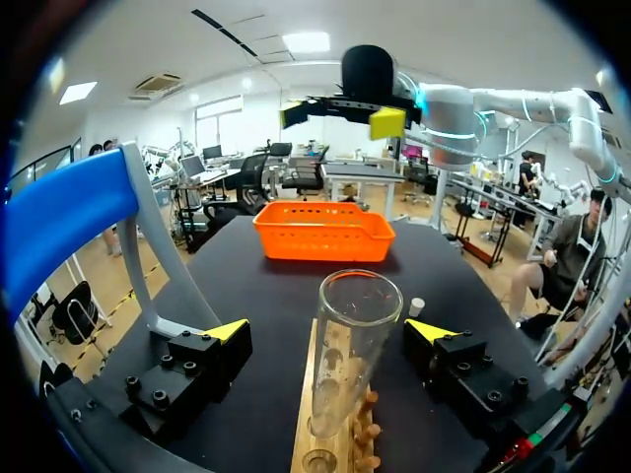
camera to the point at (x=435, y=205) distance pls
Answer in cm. 222.9 centimeters from the camera.
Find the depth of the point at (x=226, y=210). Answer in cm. The camera is 149.4 centimeters from the point at (x=226, y=210).
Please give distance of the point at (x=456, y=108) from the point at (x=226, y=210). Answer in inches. Somewhere around 63.0 inches.
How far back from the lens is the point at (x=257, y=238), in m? The depth is 0.532 meters.
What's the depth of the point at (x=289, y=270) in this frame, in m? It's roughly 0.415 meters from the lens.
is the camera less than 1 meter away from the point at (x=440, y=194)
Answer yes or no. No
